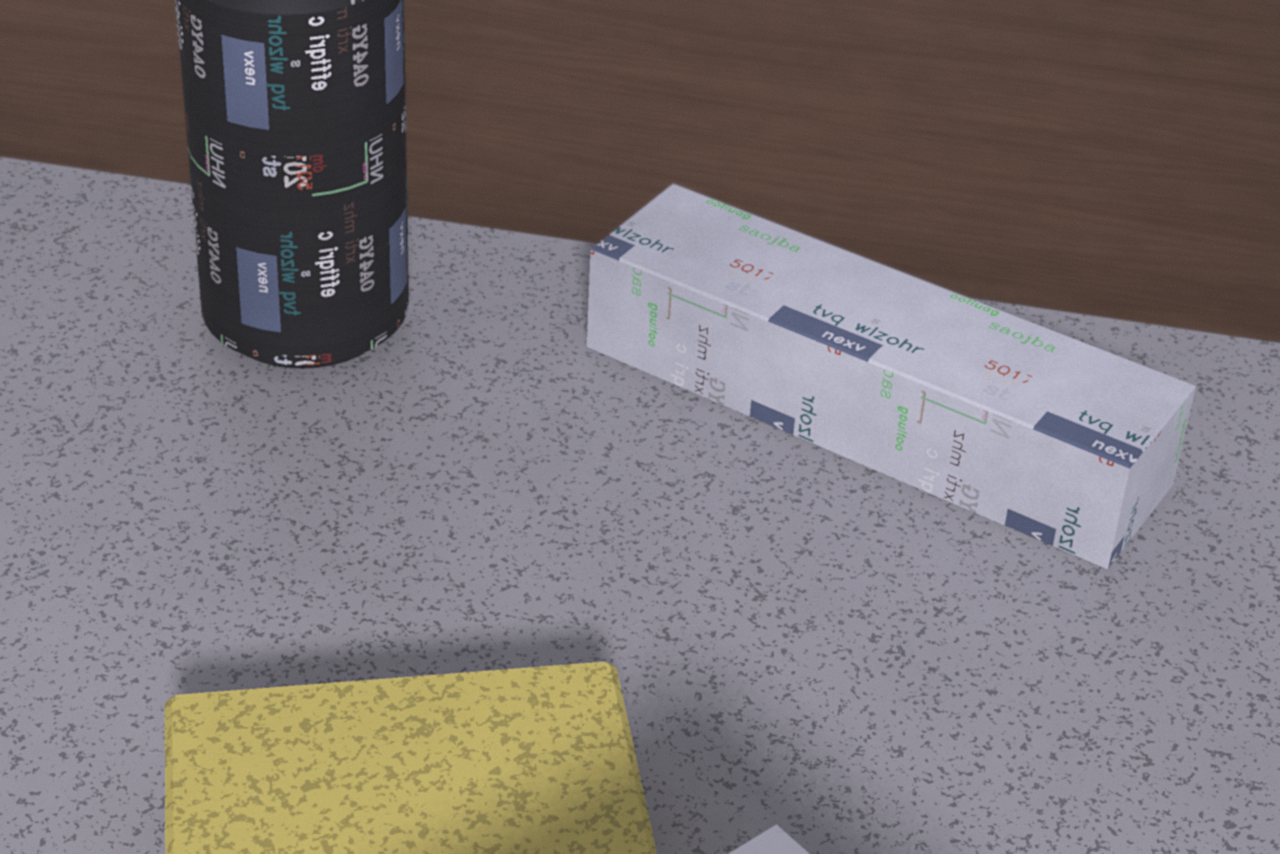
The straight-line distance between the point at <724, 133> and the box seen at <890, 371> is 160.2 centimetres.
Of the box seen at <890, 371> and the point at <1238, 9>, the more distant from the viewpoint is the point at <1238, 9>.
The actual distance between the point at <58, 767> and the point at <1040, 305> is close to 155.8 centimetres.
